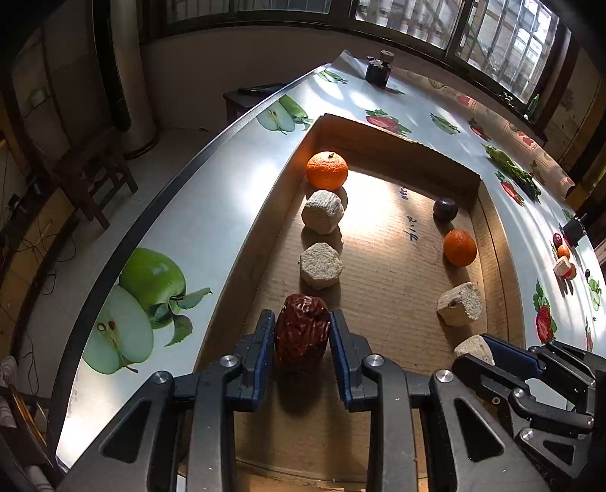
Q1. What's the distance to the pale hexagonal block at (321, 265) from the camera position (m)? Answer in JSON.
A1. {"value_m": 0.140}

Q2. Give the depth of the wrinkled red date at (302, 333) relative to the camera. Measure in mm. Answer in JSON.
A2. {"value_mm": 107}

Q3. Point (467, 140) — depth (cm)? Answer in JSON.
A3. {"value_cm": 35.6}

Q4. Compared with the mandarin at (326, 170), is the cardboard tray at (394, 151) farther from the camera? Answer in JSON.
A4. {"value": true}

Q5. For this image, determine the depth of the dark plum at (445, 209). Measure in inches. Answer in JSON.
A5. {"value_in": 7.4}

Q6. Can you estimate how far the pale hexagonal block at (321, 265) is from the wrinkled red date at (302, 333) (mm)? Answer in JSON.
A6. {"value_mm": 47}

